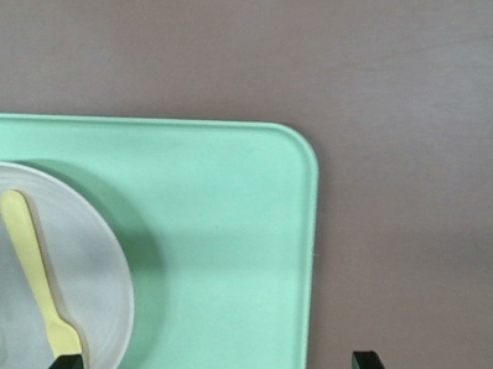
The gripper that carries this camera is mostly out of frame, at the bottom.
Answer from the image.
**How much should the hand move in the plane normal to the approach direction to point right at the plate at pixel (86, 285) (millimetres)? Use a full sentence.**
The sideways and vertical offset from the gripper's axis to the plate at pixel (86, 285) is 113 millimetres to the left and 37 millimetres down.

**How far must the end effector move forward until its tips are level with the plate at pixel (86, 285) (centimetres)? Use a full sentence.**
In the pointing direction, the distance still to close between the jaws and the plate at pixel (86, 285) is 20.1 centimetres.

